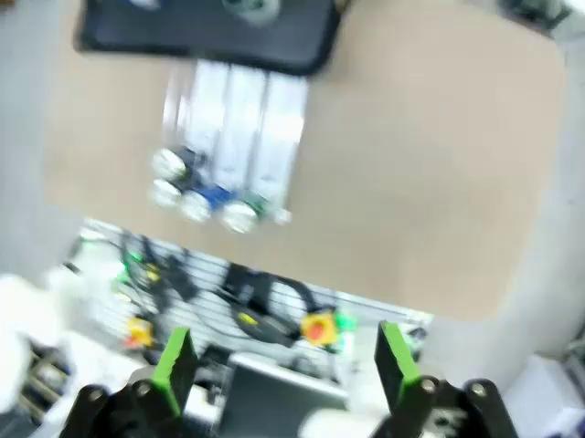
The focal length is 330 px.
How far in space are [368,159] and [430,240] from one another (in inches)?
7.47

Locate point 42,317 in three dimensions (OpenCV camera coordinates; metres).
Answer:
(-0.566, 0.204, 0.582)

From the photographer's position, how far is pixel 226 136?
23.51 inches

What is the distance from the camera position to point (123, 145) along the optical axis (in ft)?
2.157

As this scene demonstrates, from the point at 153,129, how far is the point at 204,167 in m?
0.151

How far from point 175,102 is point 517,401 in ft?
7.142

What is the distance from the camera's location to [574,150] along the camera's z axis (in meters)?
1.193

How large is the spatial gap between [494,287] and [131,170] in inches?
31.85

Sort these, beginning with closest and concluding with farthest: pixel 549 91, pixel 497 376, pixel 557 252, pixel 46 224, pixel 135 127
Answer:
pixel 549 91, pixel 135 127, pixel 557 252, pixel 497 376, pixel 46 224

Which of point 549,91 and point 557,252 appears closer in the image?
point 549,91

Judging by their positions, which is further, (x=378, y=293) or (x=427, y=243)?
(x=378, y=293)

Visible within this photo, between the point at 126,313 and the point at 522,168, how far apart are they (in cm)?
115.3

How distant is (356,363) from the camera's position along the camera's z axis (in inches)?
27.17

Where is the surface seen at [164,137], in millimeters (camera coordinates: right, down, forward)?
(-264, -184, 632)

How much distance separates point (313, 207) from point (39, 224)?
2419 mm

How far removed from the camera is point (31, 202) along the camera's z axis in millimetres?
1982

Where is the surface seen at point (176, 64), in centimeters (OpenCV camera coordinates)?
(-23.2, -32.5, 58.3)

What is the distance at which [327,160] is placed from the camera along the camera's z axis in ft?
1.901

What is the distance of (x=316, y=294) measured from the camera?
0.823 meters

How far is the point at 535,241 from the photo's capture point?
136.9 centimetres

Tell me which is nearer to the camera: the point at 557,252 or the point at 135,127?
the point at 135,127

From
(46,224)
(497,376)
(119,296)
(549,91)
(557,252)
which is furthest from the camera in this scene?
(46,224)

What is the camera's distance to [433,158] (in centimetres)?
53.9
